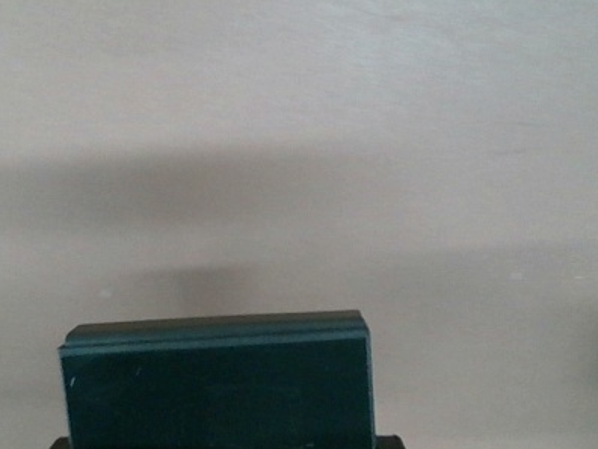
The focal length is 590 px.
Can you tell how far the spot at pixel 565,280 is from the camera (cm)? Roughly is fine.
25cm

Straight-line distance, the spot at pixel 171,330 to the spot at pixel 565,280 (cm)? Roughly is fine.
18cm

From the camera's viewpoint, is the spot at pixel 171,330 closer in than the spot at pixel 225,301?
Yes

Under 61cm from the camera, the spot at pixel 151,306?
Yes

Need depth of the spot at pixel 493,198 from the camera. In cm, please. Roughly is fine.
24cm

Could you estimate how far the spot at pixel 450,92 is from the camera (cm)? Roughly is fine.
23cm

Report the point-to-point distance between the spot at pixel 272,236 and the spot at pixel 151,306. In cm, please. Roughly is fine.
6cm

Give me the range from the camera to the spot at pixel 272,236. In cm, please. Roughly is fine.
25cm

